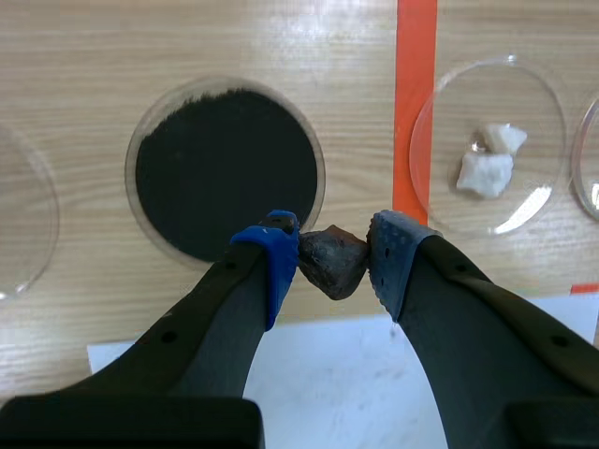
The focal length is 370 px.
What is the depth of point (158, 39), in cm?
16.2
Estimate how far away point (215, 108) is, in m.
0.170
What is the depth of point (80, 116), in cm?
16.4
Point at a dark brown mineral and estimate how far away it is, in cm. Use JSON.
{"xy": [331, 263], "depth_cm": 14.1}
